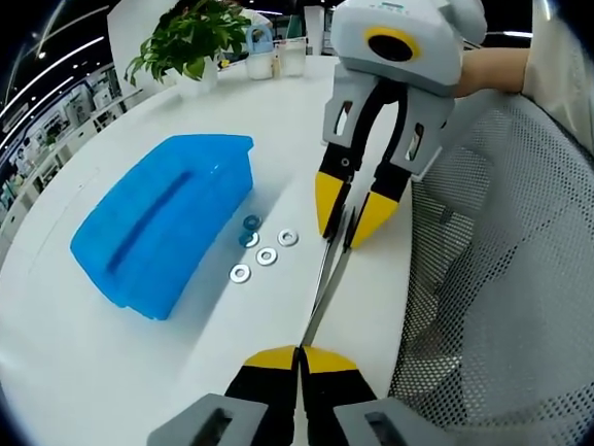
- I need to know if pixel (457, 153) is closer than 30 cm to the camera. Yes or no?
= yes
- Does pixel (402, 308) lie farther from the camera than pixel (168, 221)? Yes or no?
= no
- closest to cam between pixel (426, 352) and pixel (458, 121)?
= pixel (426, 352)
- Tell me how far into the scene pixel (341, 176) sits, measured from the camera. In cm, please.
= 14.4
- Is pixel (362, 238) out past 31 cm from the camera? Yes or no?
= no
